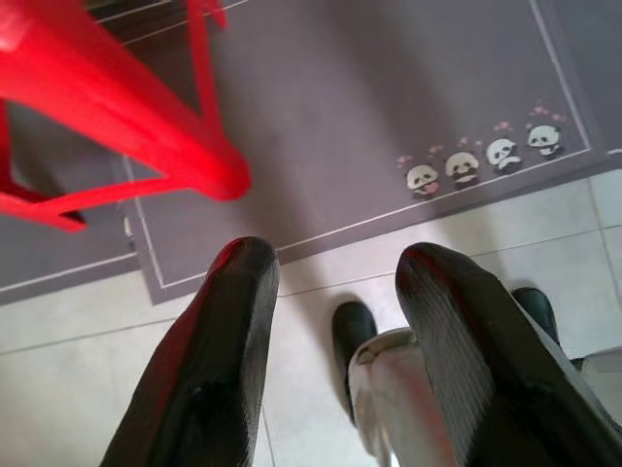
Say the depth of the point at (308, 405). I need it in inches. Answer: I'd say 24.4 inches.
Give the depth of the point at (130, 242) relative to the camera. I need it in inches. Answer: That's 25.5 inches.
i need the depth for the point at (103, 347)
I need it in inches. Answer: Depth: 25.6 inches.
Which has more distance from the camera: the point at (318, 65) or the point at (154, 150)? Answer: I think the point at (318, 65).
Range to the point at (87, 214) in inches? Answer: The camera is 25.7 inches from the point at (87, 214).
Please tell me the depth of the point at (173, 158) as seen from the camera. I need it in inches. Answer: I'd say 17.1 inches.
